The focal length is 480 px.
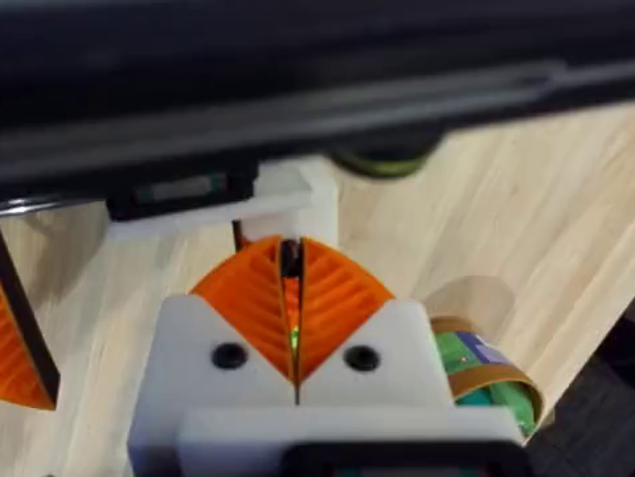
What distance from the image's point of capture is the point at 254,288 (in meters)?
0.17

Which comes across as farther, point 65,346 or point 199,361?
point 65,346

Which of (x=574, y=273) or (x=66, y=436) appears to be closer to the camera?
(x=66, y=436)

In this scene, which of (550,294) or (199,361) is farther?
(550,294)

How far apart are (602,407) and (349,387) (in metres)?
2.99

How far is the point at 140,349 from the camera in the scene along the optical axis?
1.374 feet

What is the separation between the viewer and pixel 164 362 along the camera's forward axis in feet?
0.44

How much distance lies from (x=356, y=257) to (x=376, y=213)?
46 mm

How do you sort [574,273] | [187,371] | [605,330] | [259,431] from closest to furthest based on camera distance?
[259,431]
[187,371]
[574,273]
[605,330]

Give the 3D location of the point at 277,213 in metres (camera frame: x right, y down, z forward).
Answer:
(-0.016, -0.010, 0.191)

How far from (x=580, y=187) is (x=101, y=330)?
468 millimetres

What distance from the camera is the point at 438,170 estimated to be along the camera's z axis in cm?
42.9

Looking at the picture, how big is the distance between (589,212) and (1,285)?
52.6 cm

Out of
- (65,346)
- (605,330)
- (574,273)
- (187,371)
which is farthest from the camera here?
(605,330)

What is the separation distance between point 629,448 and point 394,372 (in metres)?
3.54

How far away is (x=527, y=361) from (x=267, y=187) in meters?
0.54

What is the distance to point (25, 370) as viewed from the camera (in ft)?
0.65

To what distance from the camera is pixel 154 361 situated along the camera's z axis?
135 mm

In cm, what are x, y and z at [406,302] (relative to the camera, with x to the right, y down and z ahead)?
(3.0, 2.1, 16.5)

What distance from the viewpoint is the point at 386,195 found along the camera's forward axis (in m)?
0.42

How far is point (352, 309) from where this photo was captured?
0.17 meters

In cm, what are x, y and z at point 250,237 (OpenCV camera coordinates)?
(-2.7, 0.0, 19.5)

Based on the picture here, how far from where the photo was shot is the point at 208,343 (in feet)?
0.47
